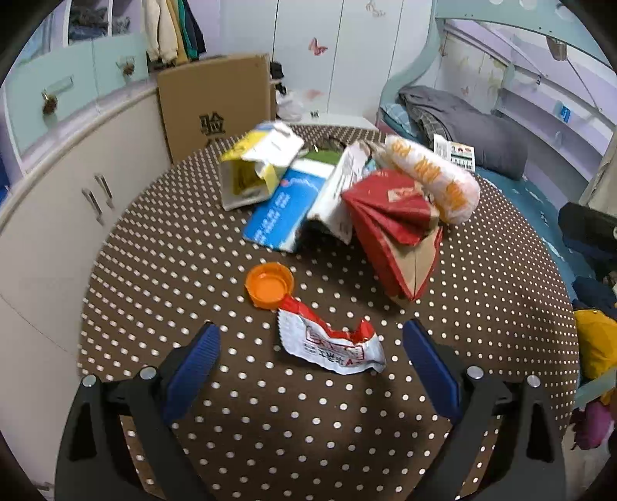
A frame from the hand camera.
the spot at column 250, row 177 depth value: 0.20 meters
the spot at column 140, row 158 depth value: 0.63 meters
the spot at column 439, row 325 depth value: 0.15 meters
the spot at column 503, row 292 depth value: 0.17 meters
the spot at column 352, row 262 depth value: 0.18 meters
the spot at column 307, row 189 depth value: 0.21 meters
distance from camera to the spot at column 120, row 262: 0.16 meters
